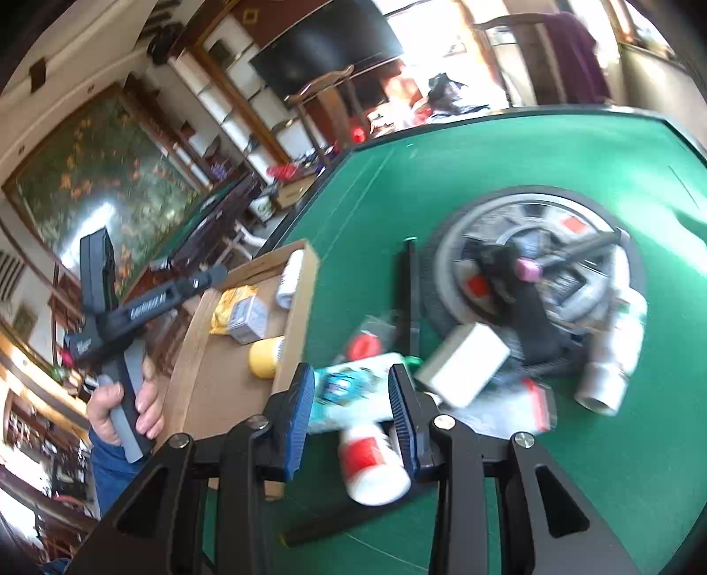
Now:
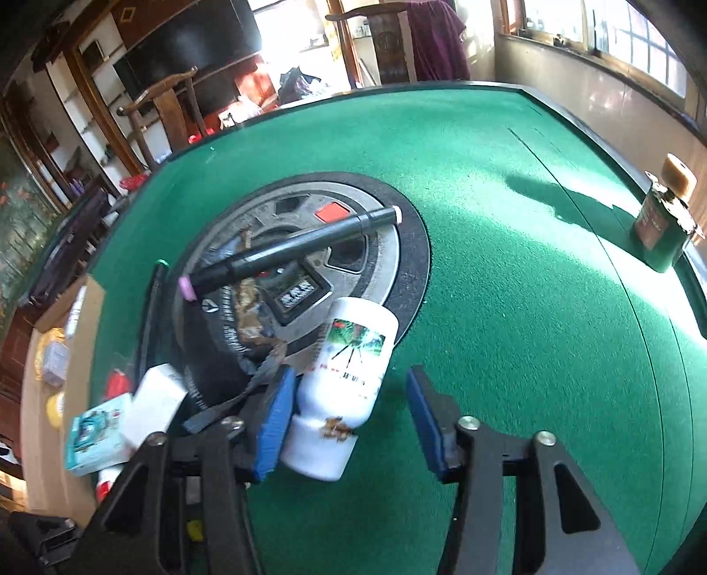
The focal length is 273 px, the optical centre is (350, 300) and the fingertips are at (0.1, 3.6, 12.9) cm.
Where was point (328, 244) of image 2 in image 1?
[591, 250]
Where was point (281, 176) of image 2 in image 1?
[510, 183]
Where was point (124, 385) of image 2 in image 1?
[378, 346]
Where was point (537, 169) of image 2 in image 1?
[694, 208]
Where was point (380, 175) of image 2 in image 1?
[595, 198]
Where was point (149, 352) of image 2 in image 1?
[421, 317]
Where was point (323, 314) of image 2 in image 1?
[591, 302]
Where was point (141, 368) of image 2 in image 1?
[413, 331]
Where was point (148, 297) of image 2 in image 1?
[405, 270]
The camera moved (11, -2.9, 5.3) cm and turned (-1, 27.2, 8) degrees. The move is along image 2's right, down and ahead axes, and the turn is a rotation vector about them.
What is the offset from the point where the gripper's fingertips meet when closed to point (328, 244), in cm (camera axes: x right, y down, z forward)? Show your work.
Same point in image 1: (591, 250)
Lens distortion: too large to triangulate
Estimated depth: about 17.0 cm
Right of the camera = (x - centre x) * depth / focal length = (328 - 350) * 17.0 / 273 = -1.4 cm
Down from the camera = (y - centre y) * depth / focal length = (244 - 300) * 17.0 / 273 = -3.5 cm
From the fingertips = (right, down, depth) - fingertips = (-1.4, -3.5, 17.0) - (0.1, 3.6, 12.9) = (-1.5, -7.1, 4.1) cm
If I closed now, would that point be between the fingertips? no
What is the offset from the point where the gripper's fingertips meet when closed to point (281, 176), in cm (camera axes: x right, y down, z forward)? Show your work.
Same point in image 1: (510, 183)
Lens distortion: too large to triangulate
Estimated depth: about 27.6 cm
Right of the camera: about -7.8 cm
Down from the camera: about -13.8 cm
From the fingertips = (right, down, depth) - fingertips = (-7.8, -13.8, 27.6) - (0.1, 3.6, 12.9) = (-7.9, -17.4, 14.7) cm
If I closed now, would that point be between the fingertips? no
